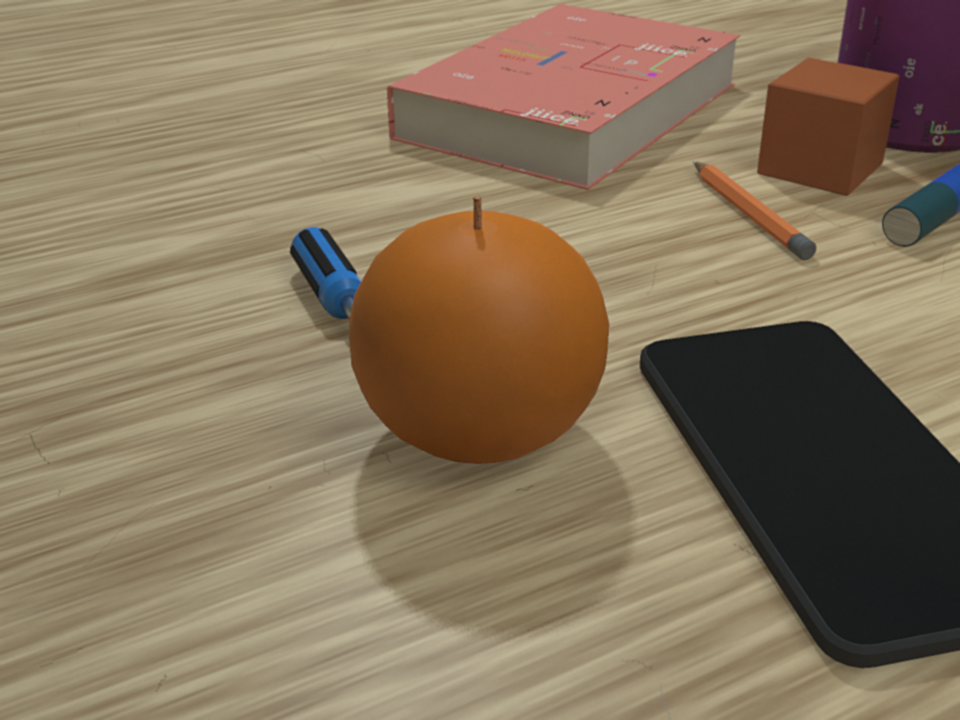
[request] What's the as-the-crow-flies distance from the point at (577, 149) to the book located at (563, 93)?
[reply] Approximately 4.7 centimetres
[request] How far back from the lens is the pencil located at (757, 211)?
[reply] Approximately 52.2 centimetres
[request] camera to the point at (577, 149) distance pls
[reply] Approximately 55.4 centimetres
